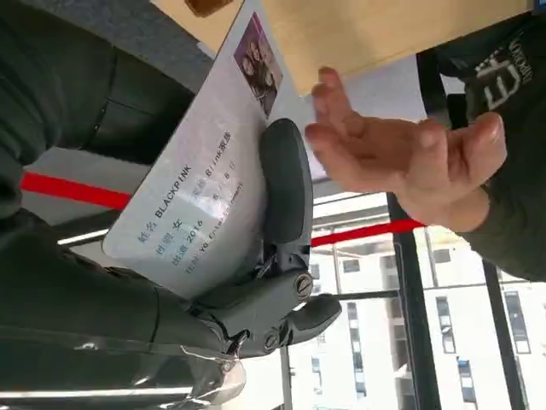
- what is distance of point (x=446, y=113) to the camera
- Looking through the camera, point (x=446, y=113) is about 93.2 centimeters away.
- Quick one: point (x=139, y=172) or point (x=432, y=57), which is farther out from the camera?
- Between point (x=432, y=57) and point (x=139, y=172), the greater distance from the camera belongs to point (x=139, y=172).
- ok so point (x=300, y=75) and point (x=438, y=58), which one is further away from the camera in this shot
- Of the two, point (x=300, y=75) and point (x=438, y=58), the farther is point (x=438, y=58).
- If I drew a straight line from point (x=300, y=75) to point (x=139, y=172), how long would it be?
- The Euclidean distance from point (x=300, y=75) to point (x=139, y=172) measures 258.4 centimeters.
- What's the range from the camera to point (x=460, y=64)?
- Measured from the camera, point (x=460, y=64) is 83.9 centimeters away.
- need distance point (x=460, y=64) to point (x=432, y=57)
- A straight line from point (x=460, y=64) to point (x=432, y=57) would be 9.1 centimeters long.
